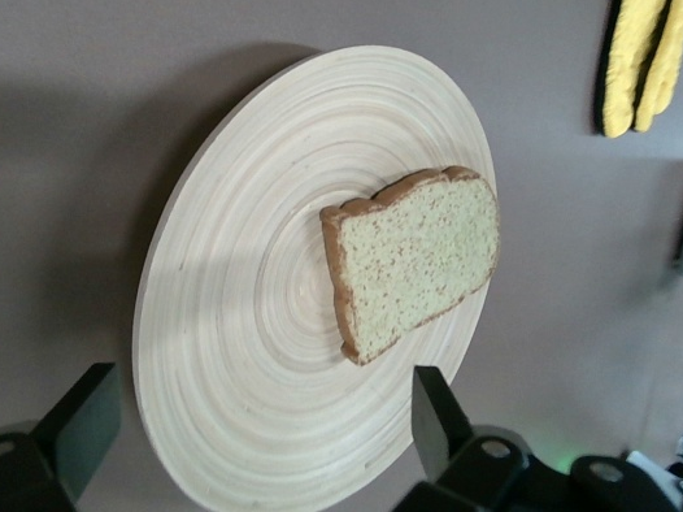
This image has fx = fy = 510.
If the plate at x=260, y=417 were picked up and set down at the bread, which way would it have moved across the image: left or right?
Right

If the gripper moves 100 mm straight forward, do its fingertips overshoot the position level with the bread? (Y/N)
N

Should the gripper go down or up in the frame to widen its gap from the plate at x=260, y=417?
Up

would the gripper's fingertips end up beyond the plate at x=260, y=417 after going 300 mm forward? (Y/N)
Y

